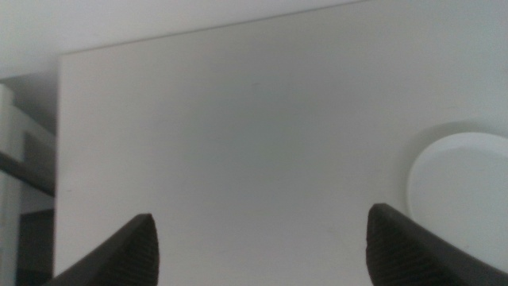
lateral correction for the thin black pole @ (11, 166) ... left 11 inches
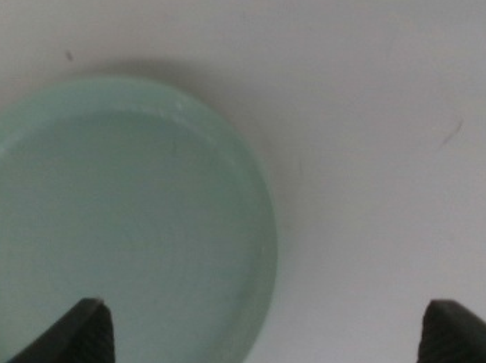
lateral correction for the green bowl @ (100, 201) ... left 3 inches
